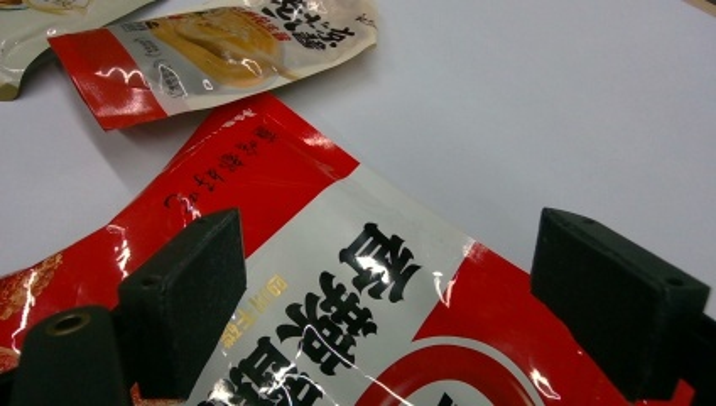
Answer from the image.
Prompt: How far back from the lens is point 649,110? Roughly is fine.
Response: Approximately 21 centimetres.

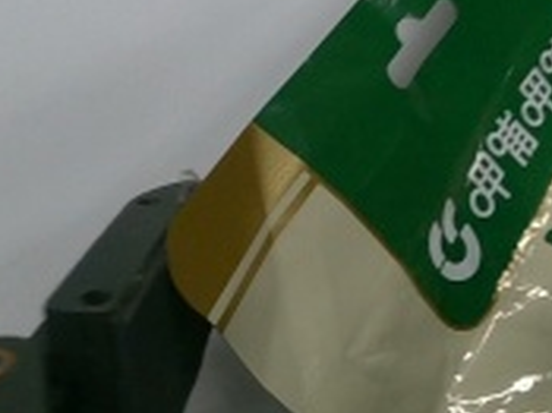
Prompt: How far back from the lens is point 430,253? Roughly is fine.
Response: Approximately 11 centimetres.

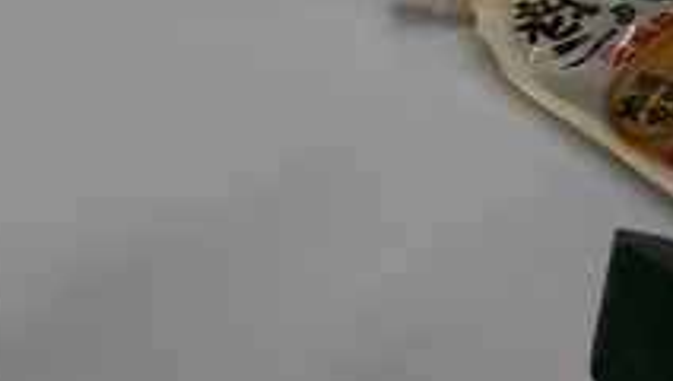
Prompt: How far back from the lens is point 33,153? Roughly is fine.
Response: Approximately 22 centimetres.

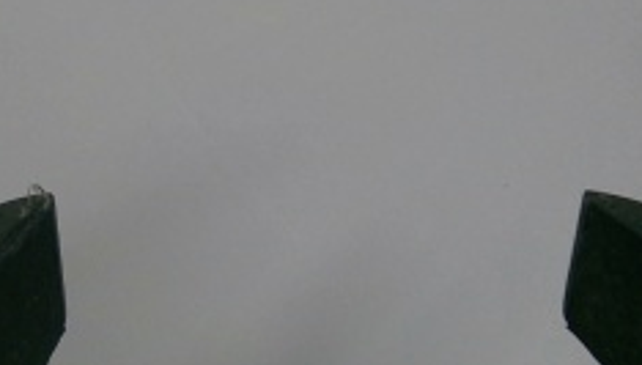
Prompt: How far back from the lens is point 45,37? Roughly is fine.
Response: Approximately 25 centimetres.

